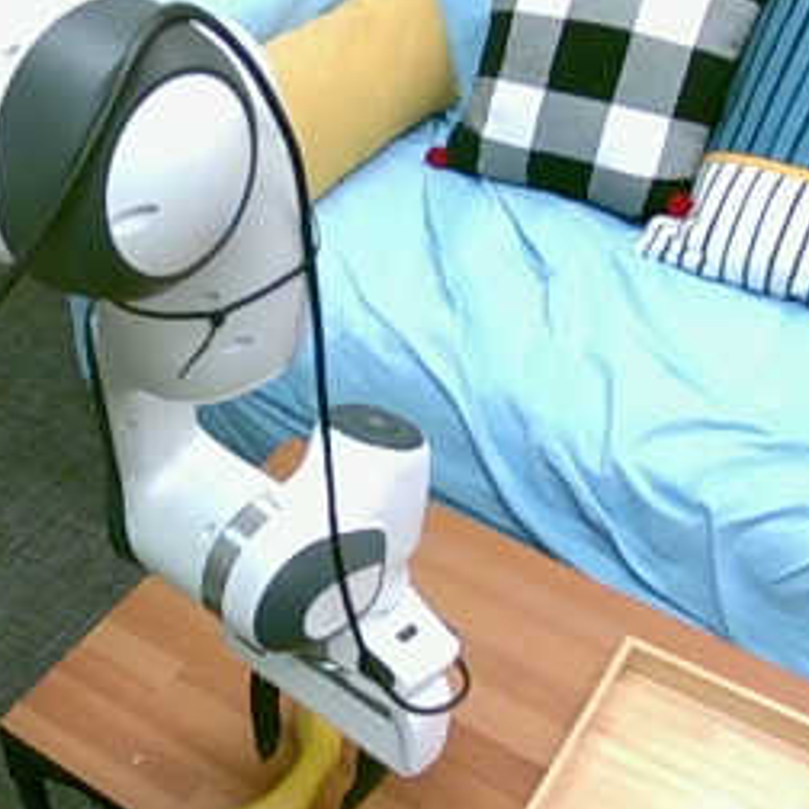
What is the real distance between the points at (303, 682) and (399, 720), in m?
0.094
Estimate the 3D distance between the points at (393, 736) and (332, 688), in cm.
6.0
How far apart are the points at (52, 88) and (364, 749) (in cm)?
63.9
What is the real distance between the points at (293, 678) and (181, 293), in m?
0.454
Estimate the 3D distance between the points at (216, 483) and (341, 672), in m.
0.201
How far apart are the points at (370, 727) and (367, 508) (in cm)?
19.8
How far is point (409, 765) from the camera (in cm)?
92.3
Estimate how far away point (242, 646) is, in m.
1.012
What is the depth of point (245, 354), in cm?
62.1
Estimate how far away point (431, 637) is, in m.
0.905
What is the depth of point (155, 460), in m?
0.810
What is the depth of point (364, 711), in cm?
93.7
